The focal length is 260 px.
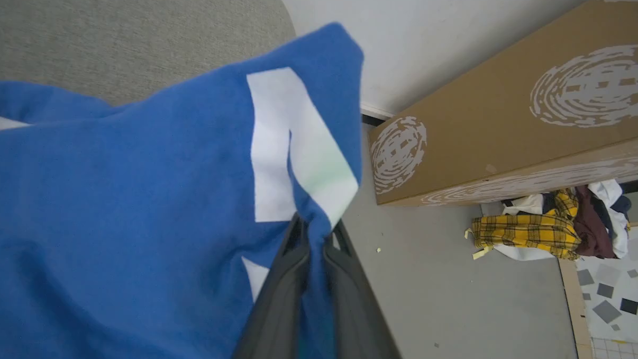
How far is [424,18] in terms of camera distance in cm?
48.5

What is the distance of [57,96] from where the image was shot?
14.5 cm

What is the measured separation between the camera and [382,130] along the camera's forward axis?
30.51 inches

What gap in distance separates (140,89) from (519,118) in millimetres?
553

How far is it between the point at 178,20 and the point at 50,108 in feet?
0.449

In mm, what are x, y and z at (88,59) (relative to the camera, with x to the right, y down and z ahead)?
(-162, -84, 176)

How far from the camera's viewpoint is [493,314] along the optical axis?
94.9 centimetres

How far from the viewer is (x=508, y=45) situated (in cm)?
55.8

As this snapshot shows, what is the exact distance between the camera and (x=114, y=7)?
0.647ft

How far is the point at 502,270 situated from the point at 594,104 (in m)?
0.904

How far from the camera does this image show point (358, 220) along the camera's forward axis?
73.3 cm

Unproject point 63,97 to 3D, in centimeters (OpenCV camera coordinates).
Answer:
(-15.2, -4.9, 14.7)

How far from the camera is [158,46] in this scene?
0.208 m

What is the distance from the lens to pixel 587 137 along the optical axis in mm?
365

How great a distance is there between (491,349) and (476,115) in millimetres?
846

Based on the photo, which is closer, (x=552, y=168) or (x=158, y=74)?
(x=158, y=74)

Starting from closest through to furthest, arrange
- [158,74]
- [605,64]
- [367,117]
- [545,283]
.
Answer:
[158,74] → [605,64] → [367,117] → [545,283]

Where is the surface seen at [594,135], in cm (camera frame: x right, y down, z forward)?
(39.3, -6.3, 35.7)

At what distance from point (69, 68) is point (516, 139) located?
23.32 inches

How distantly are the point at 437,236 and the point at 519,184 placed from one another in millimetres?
351

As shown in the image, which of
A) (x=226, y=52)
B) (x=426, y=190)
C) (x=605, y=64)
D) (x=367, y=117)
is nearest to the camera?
(x=226, y=52)

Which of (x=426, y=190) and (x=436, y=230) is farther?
(x=436, y=230)
